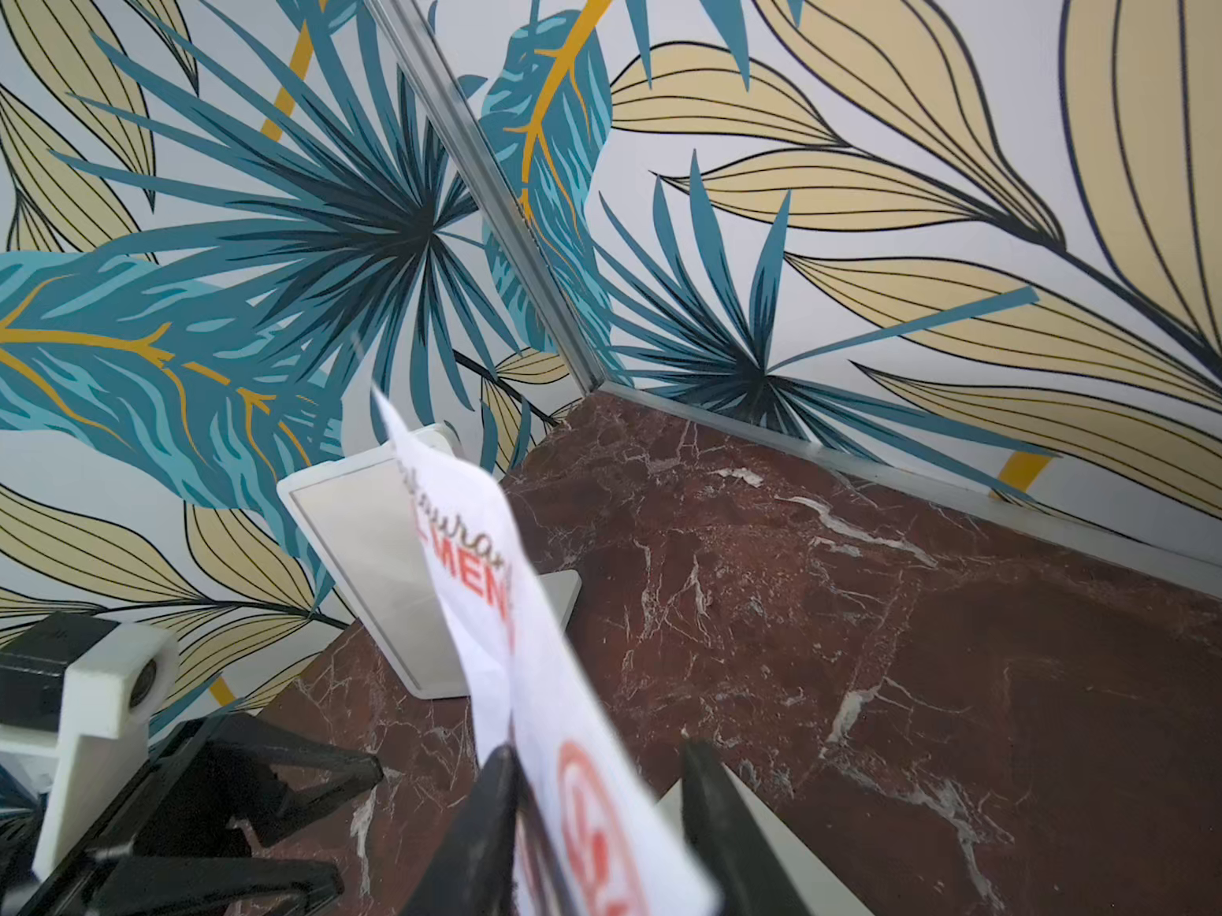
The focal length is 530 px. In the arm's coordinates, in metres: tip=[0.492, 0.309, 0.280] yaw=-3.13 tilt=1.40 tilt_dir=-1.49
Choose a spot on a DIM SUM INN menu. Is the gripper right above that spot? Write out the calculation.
DIM SUM INN menu: pixel (612, 884)
Where the gripper would land: (600, 768)
Gap right in the image ≈ 0.008 m
Gap up in the image ≈ -0.021 m
Image right, in the arm's axes = (cos(yaw), sin(yaw)) = (cos(-3.13), sin(-3.13)) = (-1.000, -0.012)
Image up, in the arm's axes = (-sin(yaw), cos(yaw)) = (0.012, -1.000)
Move = gap right × image right + gap up × image up = 0.008 × (-1.000, -0.012) + (-0.021) × (0.012, -1.000) = (-0.008, 0.021) m
Goal = tip + move = (0.492, 0.309) + (-0.008, 0.021) = (0.484, 0.330) m
Length of the move = √((-0.008)² + 0.021²) = 0.022 m
Lined up (within 0.02 m)? 0.022 ≥ 0.02, so no
